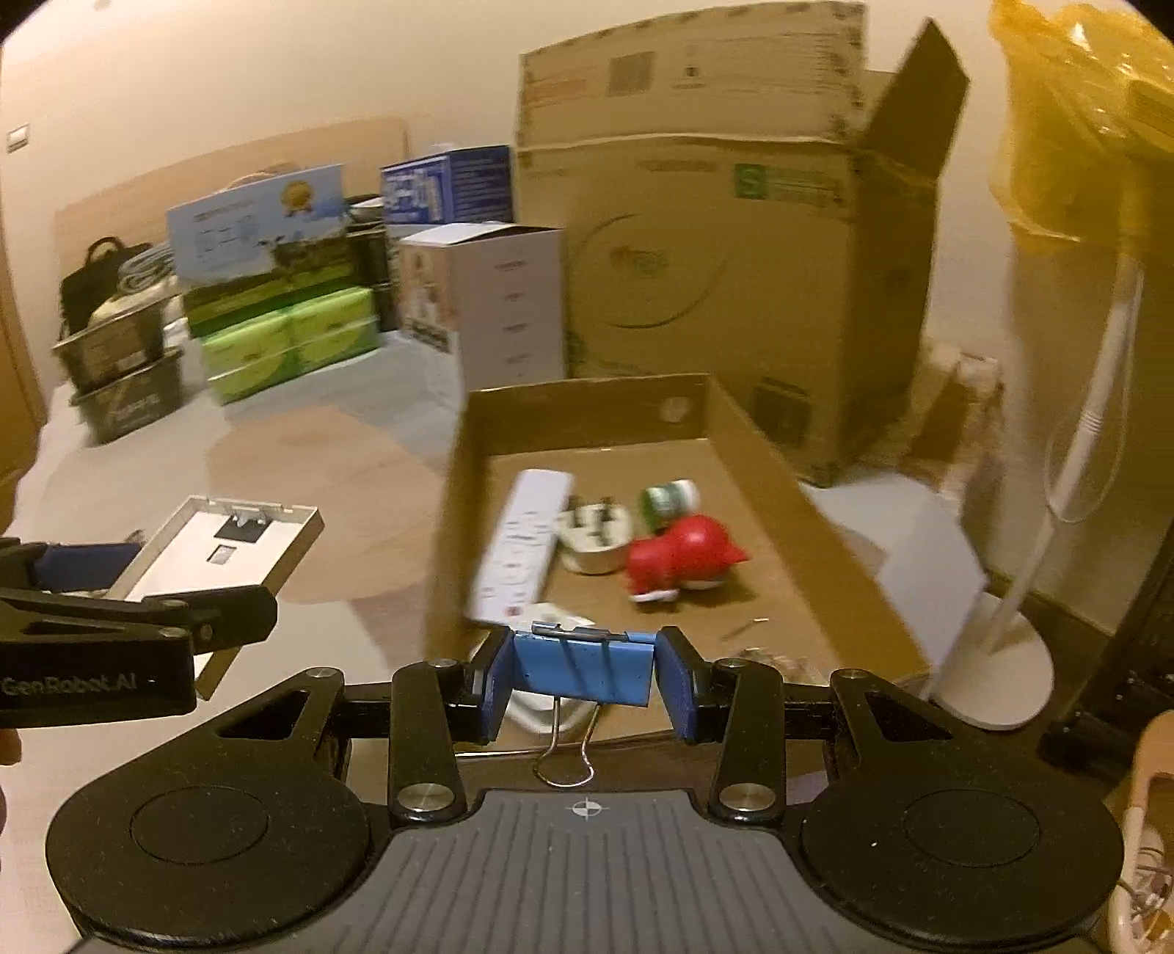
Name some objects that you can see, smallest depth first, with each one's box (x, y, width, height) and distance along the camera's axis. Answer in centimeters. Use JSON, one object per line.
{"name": "open cardboard tray", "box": [106, 496, 218, 203], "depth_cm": 18.1}
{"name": "red toy", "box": [627, 514, 122, 88], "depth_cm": 31.1}
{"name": "open cardboard tray", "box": [425, 375, 505, 364], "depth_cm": 32.3}
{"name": "white power strip", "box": [467, 469, 106, 157], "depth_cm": 33.5}
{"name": "white power strip", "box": [558, 500, 75, 75], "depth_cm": 35.1}
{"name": "large cardboard box", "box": [516, 2, 451, 482], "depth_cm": 36.1}
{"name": "white cardboard box", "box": [398, 223, 168, 185], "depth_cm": 50.0}
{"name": "gray plastic basket", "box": [71, 348, 112, 95], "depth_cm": 59.2}
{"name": "large cardboard box", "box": [167, 164, 187, 174], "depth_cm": 60.2}

